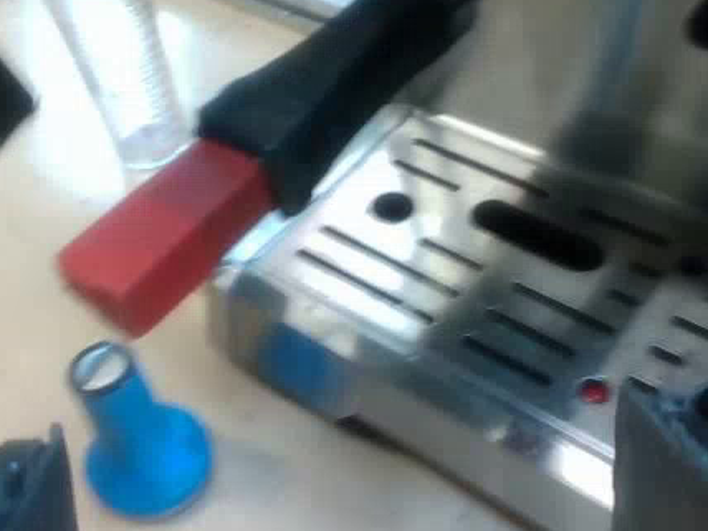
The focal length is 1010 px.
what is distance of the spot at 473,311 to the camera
The spot at 473,311 sits about 36.6cm away.

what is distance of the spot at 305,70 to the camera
The spot at 305,70 sits about 24.1cm away.

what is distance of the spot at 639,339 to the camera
The spot at 639,339 sits about 34.7cm away.

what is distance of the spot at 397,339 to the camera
The spot at 397,339 sits about 36.2cm away.

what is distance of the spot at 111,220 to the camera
The spot at 111,220 sits about 21.5cm away.

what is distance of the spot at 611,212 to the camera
The spot at 611,212 sits about 39.1cm away.

